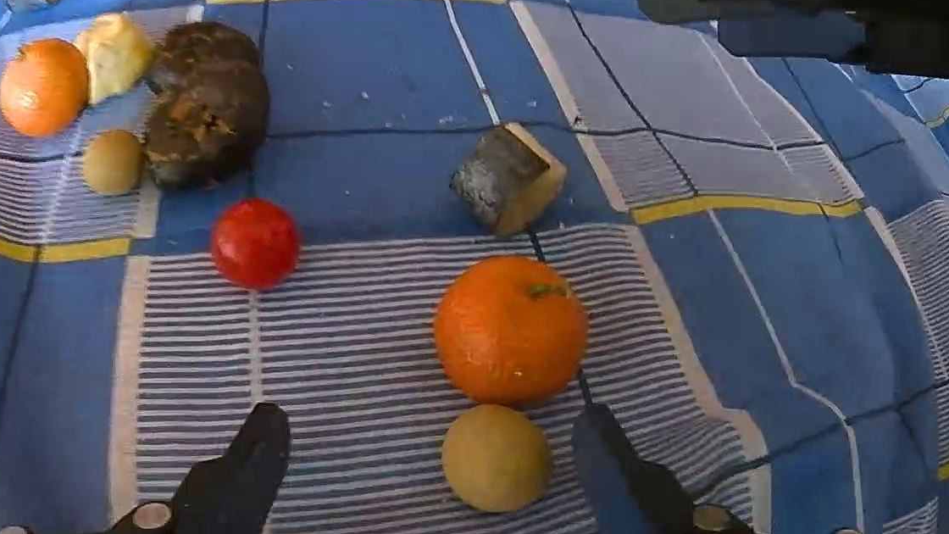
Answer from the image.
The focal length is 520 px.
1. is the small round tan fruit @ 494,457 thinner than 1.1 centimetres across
no
